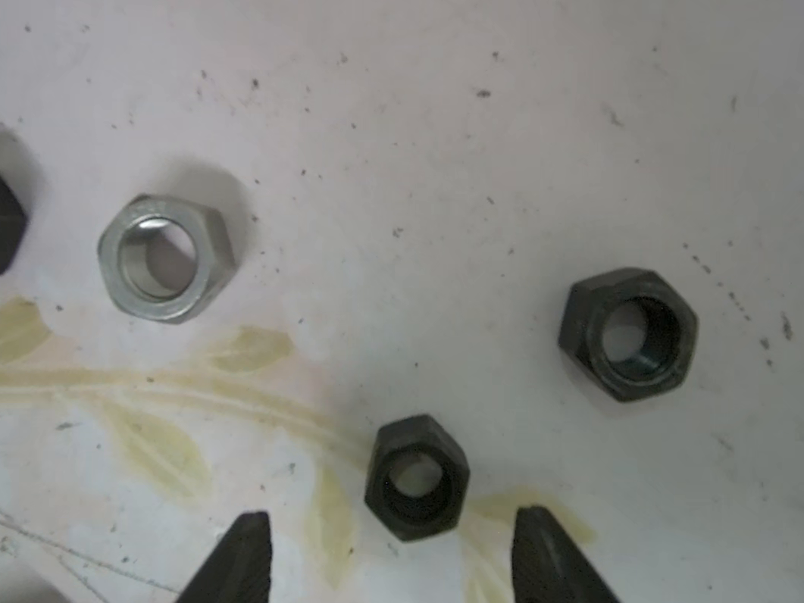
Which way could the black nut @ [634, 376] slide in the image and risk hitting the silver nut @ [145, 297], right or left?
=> Left
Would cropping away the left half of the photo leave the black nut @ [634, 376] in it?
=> Yes
